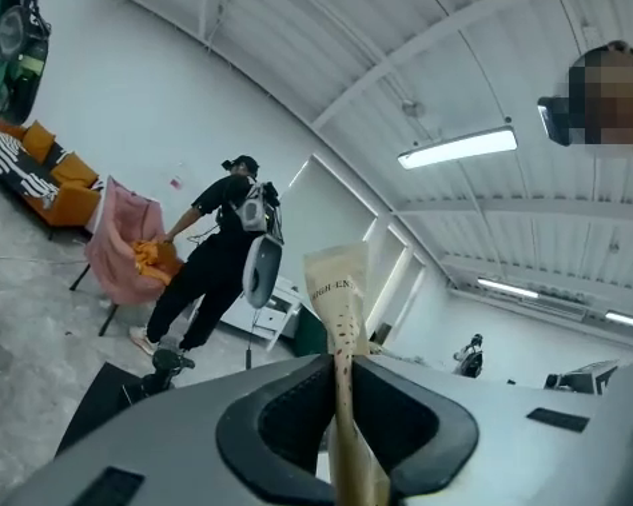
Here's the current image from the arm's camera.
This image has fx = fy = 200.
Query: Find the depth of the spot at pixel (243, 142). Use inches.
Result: Roughly 92.3 inches
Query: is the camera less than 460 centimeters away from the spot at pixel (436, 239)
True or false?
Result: True
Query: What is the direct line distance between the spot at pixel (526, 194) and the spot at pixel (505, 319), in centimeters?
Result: Roughly 313.7 centimeters
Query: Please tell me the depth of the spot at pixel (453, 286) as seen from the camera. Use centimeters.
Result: Roughly 419.7 centimeters
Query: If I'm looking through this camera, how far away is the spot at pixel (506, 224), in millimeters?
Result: Roughly 1956 millimeters
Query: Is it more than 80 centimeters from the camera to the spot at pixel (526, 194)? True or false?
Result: True
